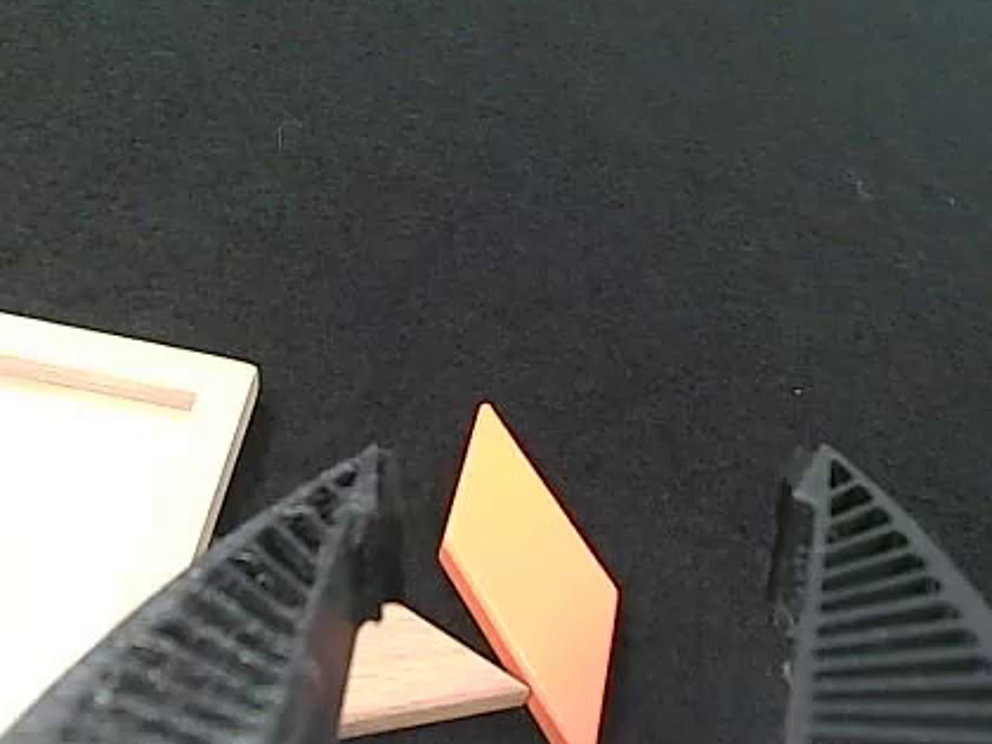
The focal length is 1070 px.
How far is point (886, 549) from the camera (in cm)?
10.9
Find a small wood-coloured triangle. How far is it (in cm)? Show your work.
Pixel: (423, 674)
Edge pixels: (416, 615), (436, 722)
Size in pixels = √((436 − 416)² + (722 − 615)²) = 109 px
Actual size ≈ 1.8 cm
Distance = focal length × actual size ÷ size in pixels = 1070 × 1.8 ÷ 109 = 17.7 cm
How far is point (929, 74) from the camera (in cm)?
31.8
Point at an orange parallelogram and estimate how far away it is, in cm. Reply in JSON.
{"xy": [527, 594], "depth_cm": 19.0}
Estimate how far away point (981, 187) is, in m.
0.289
